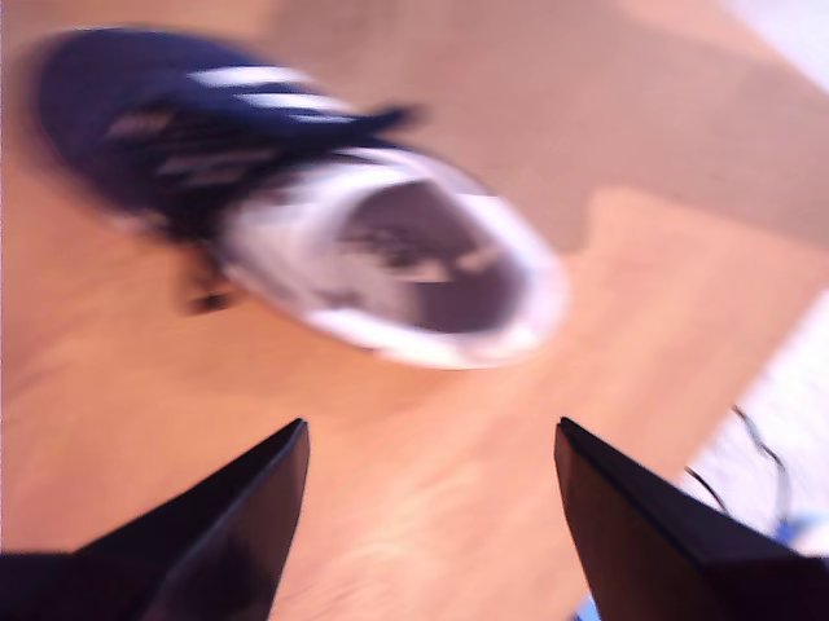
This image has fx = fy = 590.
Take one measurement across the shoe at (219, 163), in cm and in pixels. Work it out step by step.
Actual span ≈ 28.3 cm
Edge pixels: (30, 92), (565, 295)
Apparent span = √((565 - 30)² + (295 - 92)²) = 572 px
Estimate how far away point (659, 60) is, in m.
0.306
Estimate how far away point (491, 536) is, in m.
0.305
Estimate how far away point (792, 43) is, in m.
0.306
